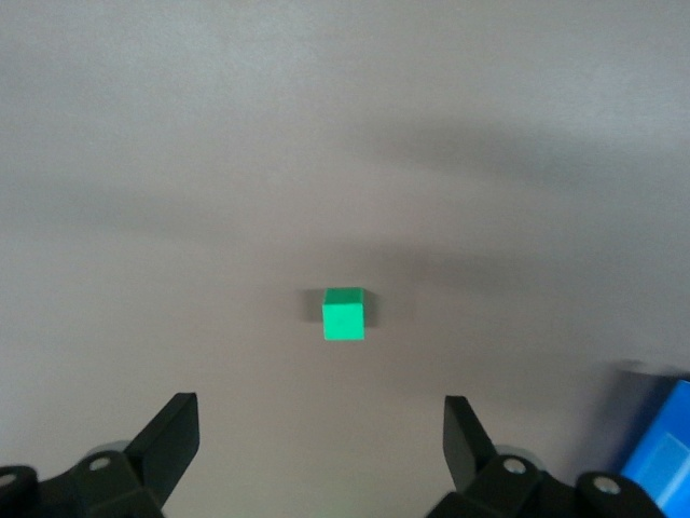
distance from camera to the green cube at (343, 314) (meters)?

about 0.364 m

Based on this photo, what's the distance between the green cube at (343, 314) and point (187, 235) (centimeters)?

about 15.8 cm

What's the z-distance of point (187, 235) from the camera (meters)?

about 0.377 m

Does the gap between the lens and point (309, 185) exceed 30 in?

no

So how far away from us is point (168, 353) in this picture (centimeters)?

about 42.6 cm

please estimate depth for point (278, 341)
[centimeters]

about 41.5 cm

